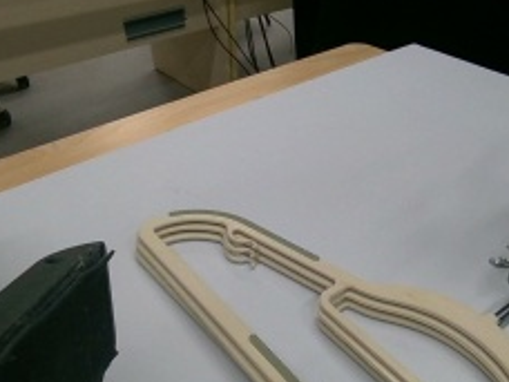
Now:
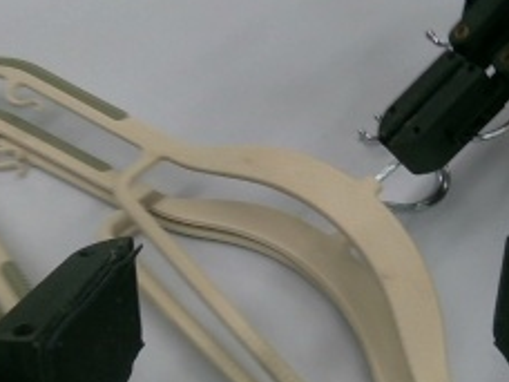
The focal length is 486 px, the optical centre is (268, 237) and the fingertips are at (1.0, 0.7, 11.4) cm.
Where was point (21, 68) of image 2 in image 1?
[236, 220]
